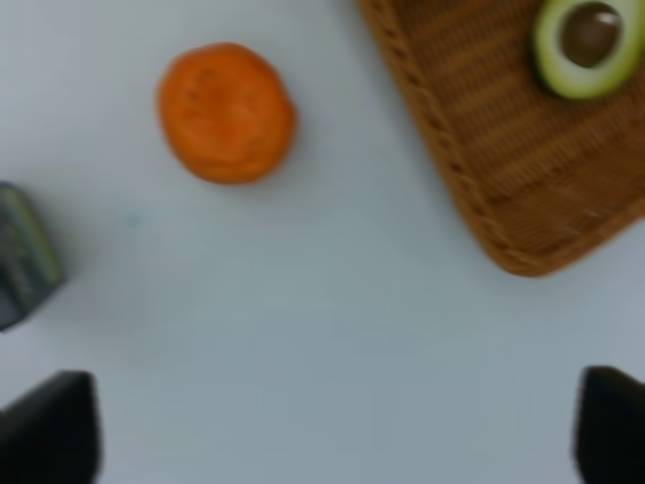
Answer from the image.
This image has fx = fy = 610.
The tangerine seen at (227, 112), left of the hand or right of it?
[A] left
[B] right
[A] left
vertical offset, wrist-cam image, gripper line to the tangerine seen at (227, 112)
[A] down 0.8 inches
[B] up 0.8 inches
[B] up 0.8 inches
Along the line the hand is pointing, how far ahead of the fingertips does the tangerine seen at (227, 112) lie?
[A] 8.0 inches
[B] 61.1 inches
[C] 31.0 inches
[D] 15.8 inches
[A] 8.0 inches
